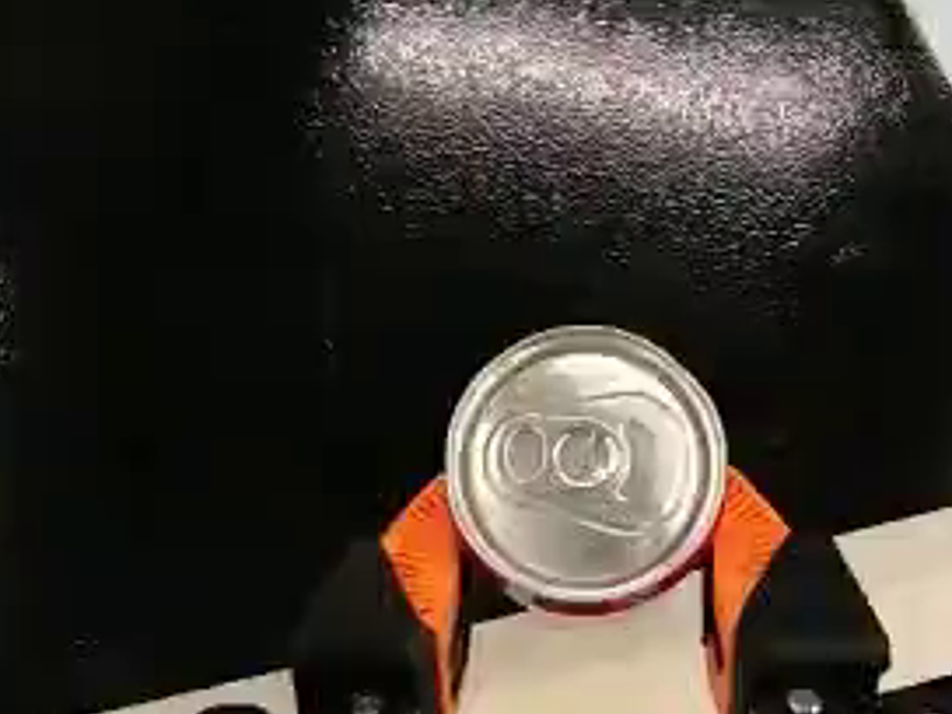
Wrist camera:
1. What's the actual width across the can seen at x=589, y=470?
5.8 cm.
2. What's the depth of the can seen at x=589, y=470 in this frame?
17.1 cm.
